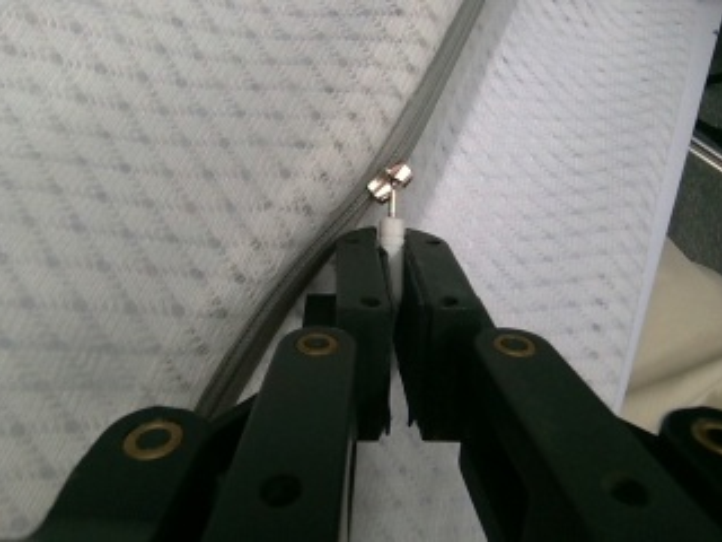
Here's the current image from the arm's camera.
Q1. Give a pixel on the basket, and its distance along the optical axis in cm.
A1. I can't find the basket in this picture.

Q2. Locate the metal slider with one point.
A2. column 389, row 179

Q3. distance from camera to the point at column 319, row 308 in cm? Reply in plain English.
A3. 9.2 cm, roughly.

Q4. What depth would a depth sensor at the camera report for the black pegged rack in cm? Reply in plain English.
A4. I don't see any black pegged rack in this image.

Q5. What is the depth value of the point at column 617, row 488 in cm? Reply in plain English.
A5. I'd estimate 4.6 cm.

